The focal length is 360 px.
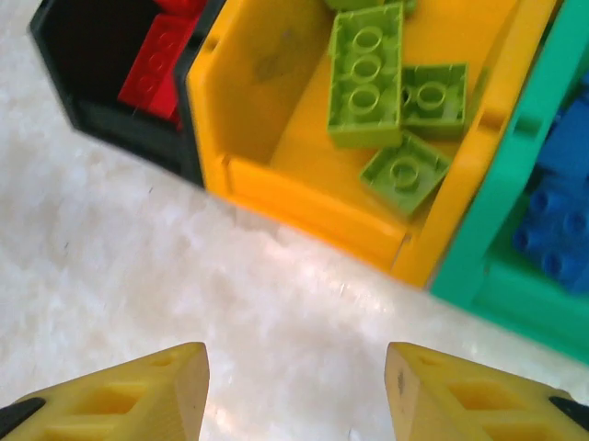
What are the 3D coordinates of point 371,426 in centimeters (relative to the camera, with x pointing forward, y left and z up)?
(17.7, -3.8, -10.0)

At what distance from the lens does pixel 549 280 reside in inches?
5.06

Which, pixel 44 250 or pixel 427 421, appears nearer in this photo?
pixel 427 421

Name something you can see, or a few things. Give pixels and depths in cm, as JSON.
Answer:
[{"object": "green bin", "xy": [497, 211], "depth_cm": 11.3}, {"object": "orange-yellow bin", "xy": [304, 207], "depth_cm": 16.6}]

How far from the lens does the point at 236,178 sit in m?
0.179

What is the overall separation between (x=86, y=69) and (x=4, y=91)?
0.169 m

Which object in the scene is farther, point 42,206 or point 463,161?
point 42,206

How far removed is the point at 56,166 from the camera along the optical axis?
28.2 cm

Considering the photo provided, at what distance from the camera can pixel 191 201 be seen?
0.774ft

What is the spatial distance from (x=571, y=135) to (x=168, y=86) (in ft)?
0.671

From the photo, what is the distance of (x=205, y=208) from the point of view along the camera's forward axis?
23.2 cm

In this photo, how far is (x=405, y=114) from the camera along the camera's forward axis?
0.586 feet

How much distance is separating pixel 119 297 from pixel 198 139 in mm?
132

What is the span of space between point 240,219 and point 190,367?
0.147 m

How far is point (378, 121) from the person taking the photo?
16.3 centimetres

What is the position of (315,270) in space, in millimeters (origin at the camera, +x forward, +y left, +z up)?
(201, -11, -26)

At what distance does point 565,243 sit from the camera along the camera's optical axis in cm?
12.2

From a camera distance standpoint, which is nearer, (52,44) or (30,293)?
(52,44)
